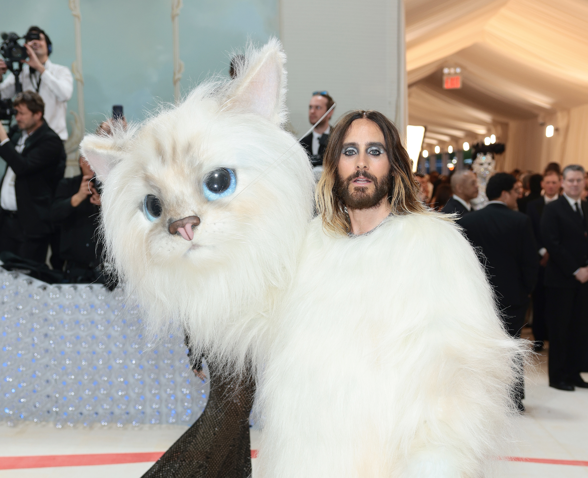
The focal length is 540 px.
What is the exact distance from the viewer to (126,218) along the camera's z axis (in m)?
1.38

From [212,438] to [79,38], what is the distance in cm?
501

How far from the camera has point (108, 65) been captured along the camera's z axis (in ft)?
18.1

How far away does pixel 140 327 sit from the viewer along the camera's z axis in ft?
9.77

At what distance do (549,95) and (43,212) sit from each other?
9369 mm

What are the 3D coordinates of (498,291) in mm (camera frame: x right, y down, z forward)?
(1398, 358, 3682)

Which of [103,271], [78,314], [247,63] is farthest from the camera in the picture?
[78,314]

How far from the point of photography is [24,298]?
3211 mm

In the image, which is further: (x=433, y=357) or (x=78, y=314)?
(x=78, y=314)

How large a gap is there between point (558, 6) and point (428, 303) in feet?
21.1

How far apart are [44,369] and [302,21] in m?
3.80

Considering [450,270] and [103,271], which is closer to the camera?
[450,270]

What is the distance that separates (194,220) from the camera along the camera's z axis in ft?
4.14

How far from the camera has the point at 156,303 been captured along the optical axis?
1.39 m

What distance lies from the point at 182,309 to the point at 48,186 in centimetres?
279

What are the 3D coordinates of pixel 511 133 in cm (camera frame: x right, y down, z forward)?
(531, -256, 1316)

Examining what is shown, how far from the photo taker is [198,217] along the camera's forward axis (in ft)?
4.18

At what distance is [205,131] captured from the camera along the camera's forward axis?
1.33 meters

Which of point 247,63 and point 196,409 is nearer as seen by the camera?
point 247,63

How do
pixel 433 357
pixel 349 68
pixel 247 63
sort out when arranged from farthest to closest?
pixel 349 68
pixel 247 63
pixel 433 357

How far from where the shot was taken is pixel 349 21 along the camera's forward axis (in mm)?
5211

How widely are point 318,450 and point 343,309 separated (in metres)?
0.32

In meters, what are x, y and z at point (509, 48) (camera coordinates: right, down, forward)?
(3.28, -2.90, 8.21)
